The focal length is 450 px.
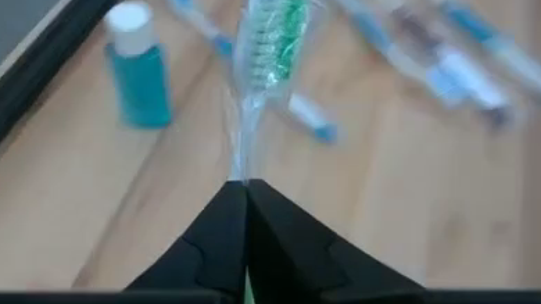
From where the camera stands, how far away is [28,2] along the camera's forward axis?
152.3cm

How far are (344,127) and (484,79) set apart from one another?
113 mm

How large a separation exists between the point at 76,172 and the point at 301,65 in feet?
0.580

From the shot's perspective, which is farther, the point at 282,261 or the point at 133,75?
the point at 133,75

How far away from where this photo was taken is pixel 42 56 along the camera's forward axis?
0.300 metres

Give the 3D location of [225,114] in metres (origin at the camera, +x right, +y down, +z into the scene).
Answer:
(-0.032, -0.026, 0.307)

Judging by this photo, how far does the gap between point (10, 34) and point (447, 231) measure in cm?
159.2

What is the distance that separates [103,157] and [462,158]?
231mm

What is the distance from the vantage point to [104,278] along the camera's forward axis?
0.787 ft

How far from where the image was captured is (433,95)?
33.4 cm

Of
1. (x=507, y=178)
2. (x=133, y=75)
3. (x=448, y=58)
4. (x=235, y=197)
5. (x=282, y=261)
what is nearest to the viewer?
(x=282, y=261)

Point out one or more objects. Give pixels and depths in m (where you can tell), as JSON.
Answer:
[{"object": "white cap", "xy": [131, 28], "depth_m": 0.223}, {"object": "green-bristled toothbrush", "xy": [267, 18]}]

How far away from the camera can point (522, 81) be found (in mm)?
347

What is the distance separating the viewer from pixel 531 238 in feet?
0.928

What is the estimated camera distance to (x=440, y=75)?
0.339 m

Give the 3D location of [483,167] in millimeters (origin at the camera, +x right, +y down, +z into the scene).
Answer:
(133, 9, 306)

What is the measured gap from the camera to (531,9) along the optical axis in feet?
1.296

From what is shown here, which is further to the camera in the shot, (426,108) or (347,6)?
(347,6)
